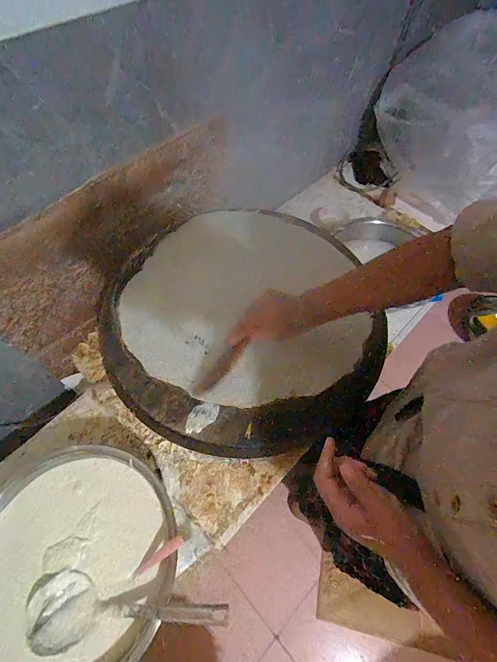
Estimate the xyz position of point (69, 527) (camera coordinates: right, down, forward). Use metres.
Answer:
(-0.350, 0.385, 0.607)

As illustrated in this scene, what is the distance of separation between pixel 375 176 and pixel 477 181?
0.343 m

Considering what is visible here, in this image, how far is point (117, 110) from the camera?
59.3cm

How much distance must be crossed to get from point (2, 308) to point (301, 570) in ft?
4.139

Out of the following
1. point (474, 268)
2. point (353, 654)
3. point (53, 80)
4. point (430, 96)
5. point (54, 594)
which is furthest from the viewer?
point (353, 654)

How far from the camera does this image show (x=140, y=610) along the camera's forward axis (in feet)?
1.770

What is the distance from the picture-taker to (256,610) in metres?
1.067

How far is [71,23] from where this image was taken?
1.499 feet

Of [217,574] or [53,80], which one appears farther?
[217,574]

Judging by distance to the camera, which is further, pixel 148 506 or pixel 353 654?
pixel 353 654

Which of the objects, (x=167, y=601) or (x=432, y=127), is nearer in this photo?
(x=167, y=601)

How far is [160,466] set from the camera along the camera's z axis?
0.736 meters

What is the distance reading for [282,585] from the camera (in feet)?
3.651

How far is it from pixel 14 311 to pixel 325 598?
133.8cm

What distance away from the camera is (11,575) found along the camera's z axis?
1.956 feet

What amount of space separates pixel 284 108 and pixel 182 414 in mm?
957

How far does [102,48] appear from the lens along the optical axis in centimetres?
50.7

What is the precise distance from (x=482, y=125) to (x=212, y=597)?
5.680 feet

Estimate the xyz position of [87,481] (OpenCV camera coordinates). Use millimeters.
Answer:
(-334, 312, 641)

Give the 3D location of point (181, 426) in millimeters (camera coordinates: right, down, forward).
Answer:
(-108, 155, 500)

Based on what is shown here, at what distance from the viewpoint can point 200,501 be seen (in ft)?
2.317

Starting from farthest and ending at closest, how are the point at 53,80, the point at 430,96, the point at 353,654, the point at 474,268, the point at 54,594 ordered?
the point at 353,654
the point at 430,96
the point at 54,594
the point at 53,80
the point at 474,268

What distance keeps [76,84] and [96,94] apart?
40mm
